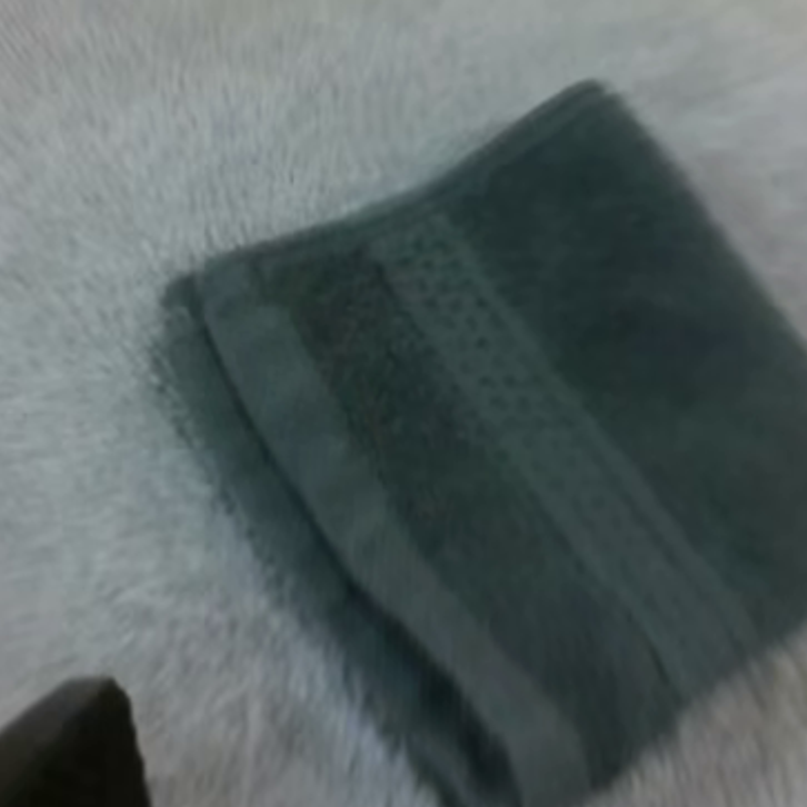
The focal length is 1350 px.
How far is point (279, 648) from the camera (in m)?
0.284
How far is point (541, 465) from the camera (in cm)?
31.6
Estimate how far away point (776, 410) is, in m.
0.349
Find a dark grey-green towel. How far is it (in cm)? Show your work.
Position in the image: (541, 452)
Endpoints: (359, 213), (706, 689)
Span in the image = √((706 − 359)² + (689 − 213)²) = 589 px
Real span ≈ 14.0 cm
Distance = focal length × real span ÷ span in the image = 1350 × 14.0 ÷ 589 = 32.1 cm
